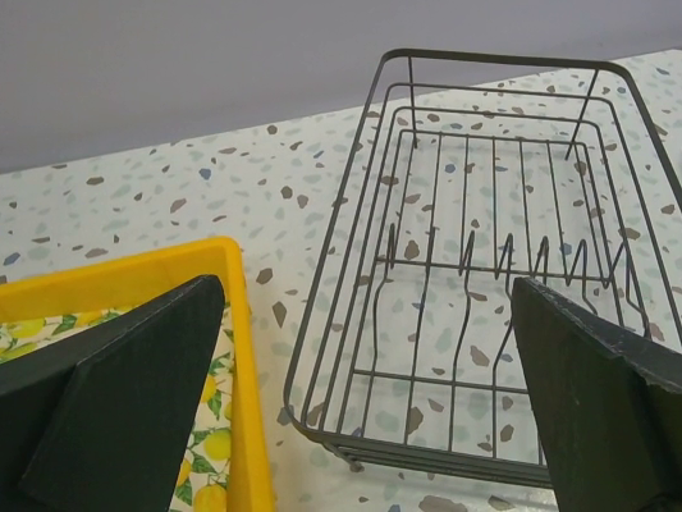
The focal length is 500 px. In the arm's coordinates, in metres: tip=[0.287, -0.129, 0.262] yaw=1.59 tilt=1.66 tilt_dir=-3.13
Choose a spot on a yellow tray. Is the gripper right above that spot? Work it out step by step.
Yellow tray: pixel (129, 279)
Going straight down, the gripper lands: below the image
Error right in the image ≈ -0.208 m
Error up in the image ≈ 0.166 m
Image right, in the arm's axes = (cos(yaw), sin(yaw)) = (cos(1.59), sin(1.59)) = (-0.019, 1.000)
Image up, in the arm's axes = (-sin(yaw), cos(yaw)) = (-1.000, -0.019)
Move = error right × image right + error up × image up = -0.208 × (-0.019, 1.000) + 0.166 × (-1.000, -0.019) = (-0.162, -0.211) m
Target = tip + move = (0.287, -0.129) + (-0.162, -0.211) = (0.125, -0.340) m
Distance to move = √((-0.162)² + (-0.211)²) = 0.266 m
Lined up (within 0.02 m)? 0.266 ≥ 0.02, so no
